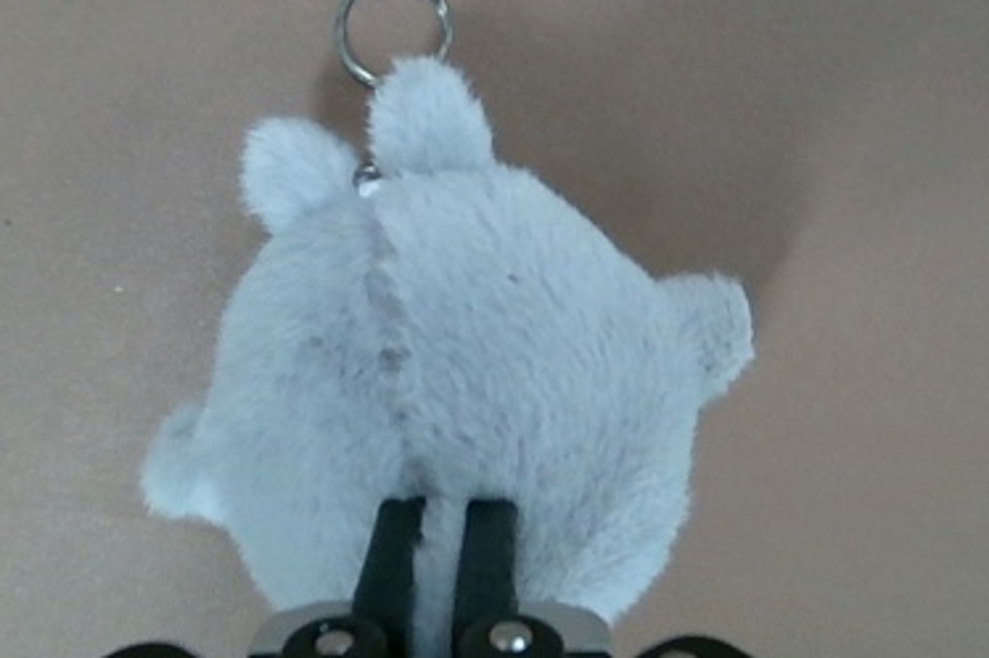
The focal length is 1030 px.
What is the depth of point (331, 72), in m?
0.218
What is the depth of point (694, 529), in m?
0.239
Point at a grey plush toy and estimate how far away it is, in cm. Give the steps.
Position in the image: (440, 339)
Opposite edges: (251, 268), (654, 572)
Apparent size = √((654 − 251)² + (572 − 268)²) = 505 px
Actual size ≈ 8.1 cm
Distance = focal length × actual size ÷ apparent size = 1030 × 8.1 ÷ 505 = 16.5 cm
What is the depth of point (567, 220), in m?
0.174
